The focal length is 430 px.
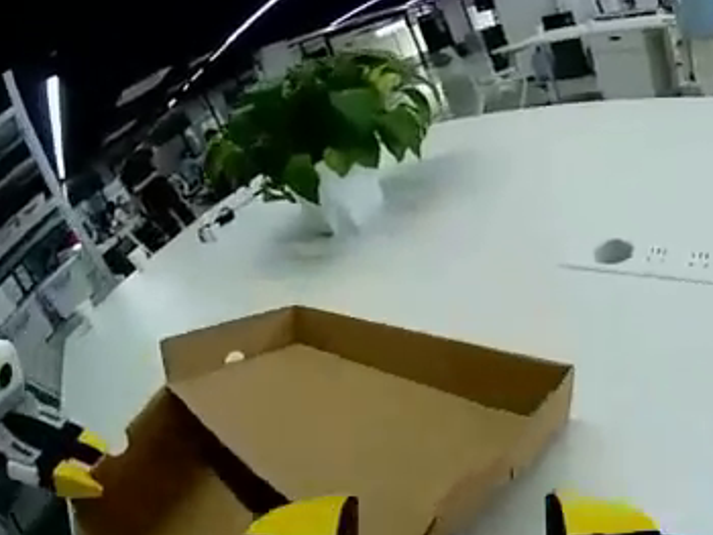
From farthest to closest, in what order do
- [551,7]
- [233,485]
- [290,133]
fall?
1. [551,7]
2. [290,133]
3. [233,485]

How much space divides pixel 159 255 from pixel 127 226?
3902mm

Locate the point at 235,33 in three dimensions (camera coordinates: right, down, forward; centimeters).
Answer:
(-188.6, -333.1, 535.7)

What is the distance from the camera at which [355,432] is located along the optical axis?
0.26 metres

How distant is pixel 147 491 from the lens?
1.047ft

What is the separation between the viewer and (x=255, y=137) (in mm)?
597

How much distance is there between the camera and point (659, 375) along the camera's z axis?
8.88 inches

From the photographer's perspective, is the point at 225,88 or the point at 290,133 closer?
the point at 290,133

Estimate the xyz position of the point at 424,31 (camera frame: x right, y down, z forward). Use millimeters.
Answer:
(783, -3340, 5349)

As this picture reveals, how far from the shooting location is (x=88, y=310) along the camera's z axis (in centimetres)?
124.4

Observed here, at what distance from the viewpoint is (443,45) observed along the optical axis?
17.647ft

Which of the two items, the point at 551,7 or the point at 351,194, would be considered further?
the point at 551,7

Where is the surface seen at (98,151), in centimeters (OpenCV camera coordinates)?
(-381.6, -172.5, 528.2)

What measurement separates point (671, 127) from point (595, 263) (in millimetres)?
395

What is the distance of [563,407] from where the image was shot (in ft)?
0.73

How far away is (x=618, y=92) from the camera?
241.0 centimetres

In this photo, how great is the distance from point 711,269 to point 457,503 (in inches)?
11.49

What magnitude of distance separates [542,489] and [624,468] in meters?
0.05

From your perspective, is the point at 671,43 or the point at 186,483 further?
the point at 671,43

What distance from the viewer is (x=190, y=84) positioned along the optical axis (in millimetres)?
5635

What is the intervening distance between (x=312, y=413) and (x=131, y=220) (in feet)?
17.52

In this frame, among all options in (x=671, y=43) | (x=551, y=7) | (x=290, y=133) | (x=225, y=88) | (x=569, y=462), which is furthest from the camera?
(x=225, y=88)

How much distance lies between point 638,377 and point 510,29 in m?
5.56
